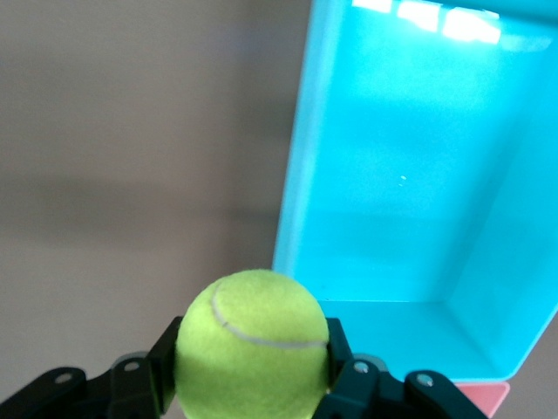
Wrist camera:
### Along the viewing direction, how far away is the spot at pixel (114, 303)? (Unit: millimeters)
Its depth is about 336 mm.

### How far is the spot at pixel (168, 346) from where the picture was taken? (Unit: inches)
Estimated at 5.0 in.

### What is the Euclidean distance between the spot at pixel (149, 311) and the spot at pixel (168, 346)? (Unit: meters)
Looks like 0.245 m.

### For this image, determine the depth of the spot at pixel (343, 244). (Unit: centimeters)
It's roughly 35.4 cm from the lens.

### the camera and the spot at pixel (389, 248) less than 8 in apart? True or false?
False

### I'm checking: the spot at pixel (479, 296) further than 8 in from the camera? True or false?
True

